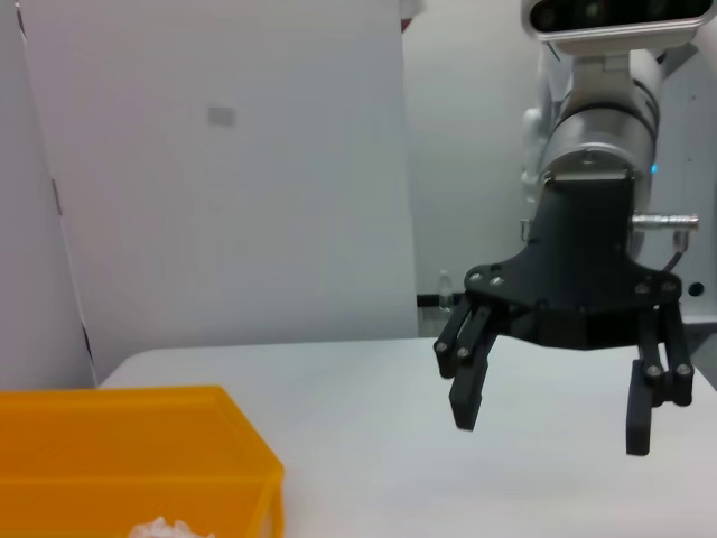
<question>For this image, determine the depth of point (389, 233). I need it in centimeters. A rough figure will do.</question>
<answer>77 cm</answer>
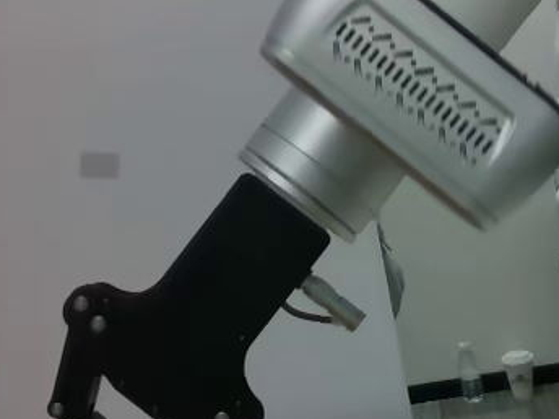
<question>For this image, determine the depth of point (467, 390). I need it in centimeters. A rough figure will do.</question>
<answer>278 cm</answer>
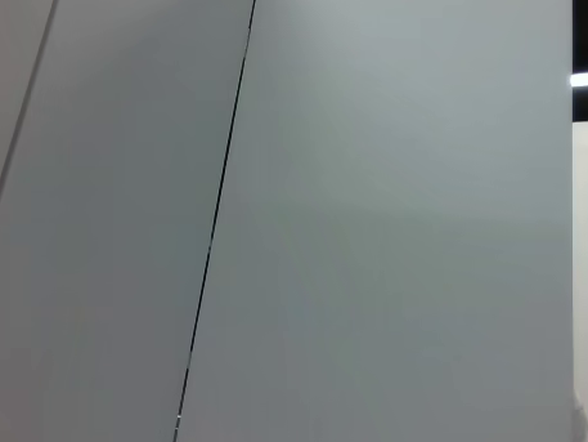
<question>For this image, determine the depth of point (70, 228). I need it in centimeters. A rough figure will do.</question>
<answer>61 cm</answer>
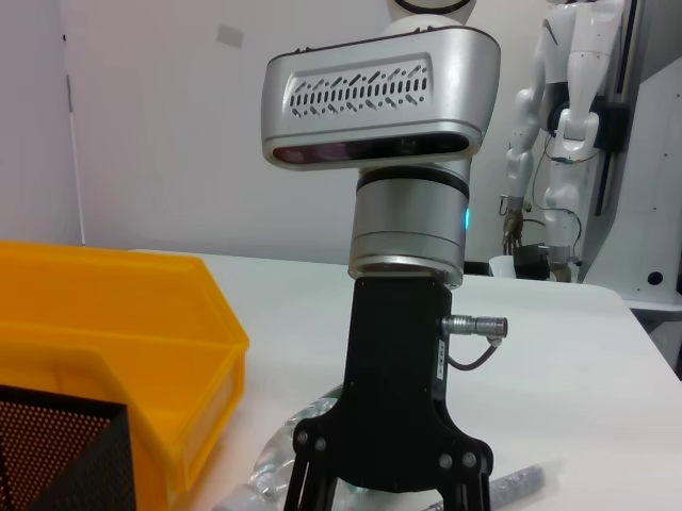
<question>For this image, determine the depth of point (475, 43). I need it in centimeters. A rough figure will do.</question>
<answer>21 cm</answer>
